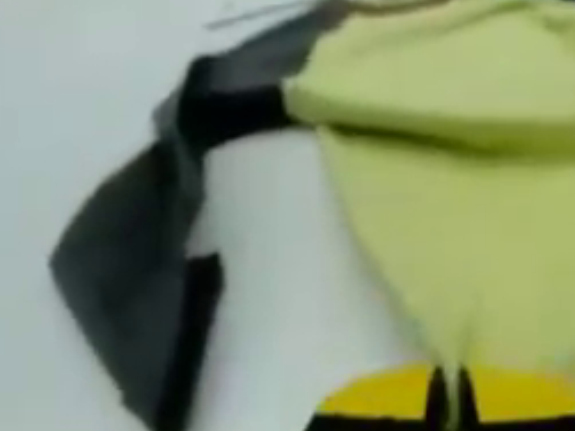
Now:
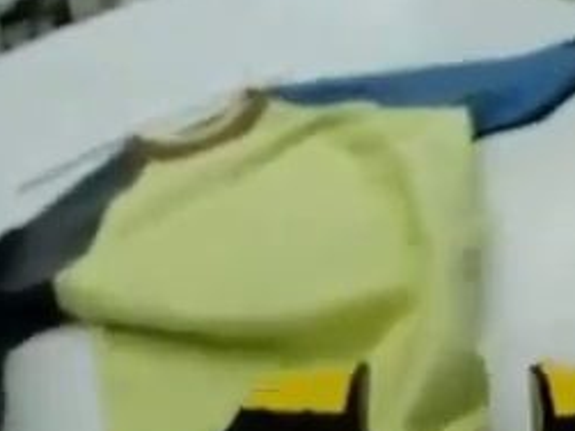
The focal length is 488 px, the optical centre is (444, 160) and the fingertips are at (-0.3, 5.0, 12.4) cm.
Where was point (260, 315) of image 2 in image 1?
[497, 123]
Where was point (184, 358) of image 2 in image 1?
[420, 154]
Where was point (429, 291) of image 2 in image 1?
out of view
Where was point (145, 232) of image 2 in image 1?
[362, 62]
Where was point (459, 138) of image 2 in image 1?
out of view
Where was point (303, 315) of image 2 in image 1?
[539, 126]
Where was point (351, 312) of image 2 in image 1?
out of view
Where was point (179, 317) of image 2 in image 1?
[416, 120]
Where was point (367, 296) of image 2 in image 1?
out of view
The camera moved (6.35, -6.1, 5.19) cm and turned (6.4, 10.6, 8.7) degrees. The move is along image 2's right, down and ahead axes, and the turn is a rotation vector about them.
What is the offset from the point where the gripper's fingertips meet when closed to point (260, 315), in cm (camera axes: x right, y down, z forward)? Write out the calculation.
In image 1: (497, 123)
Lens distortion: too large to triangulate
Depth by eye ≈ 20.1 cm
Right of the camera ≈ -8.3 cm
Down from the camera ≈ 7.0 cm
Offset = (right, down, depth) - fingertips = (-8.3, 7.0, 20.1) - (-0.3, 5.0, 12.4) = (-8.0, 2.0, 7.7) cm
Between the fingers? no
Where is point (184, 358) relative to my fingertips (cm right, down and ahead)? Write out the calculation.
In image 1: (420, 154)
Lens distortion: too large to triangulate
Depth by eye ≈ 18.8 cm
Right of the camera ≈ -12.0 cm
Down from the camera ≈ 9.1 cm
Offset = (right, down, depth) - fingertips = (-12.0, 9.1, 18.8) - (-0.3, 5.0, 12.4) = (-11.7, 4.1, 6.4) cm
Between the fingers? no
